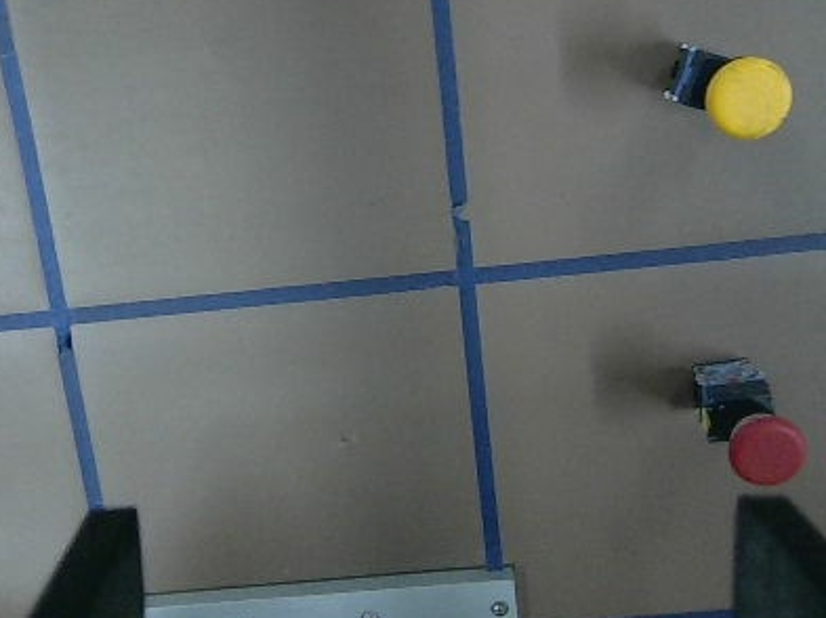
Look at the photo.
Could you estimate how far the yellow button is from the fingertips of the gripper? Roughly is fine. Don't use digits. Fourteen inches
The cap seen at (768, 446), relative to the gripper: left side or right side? Right
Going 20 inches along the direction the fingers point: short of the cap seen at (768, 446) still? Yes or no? No
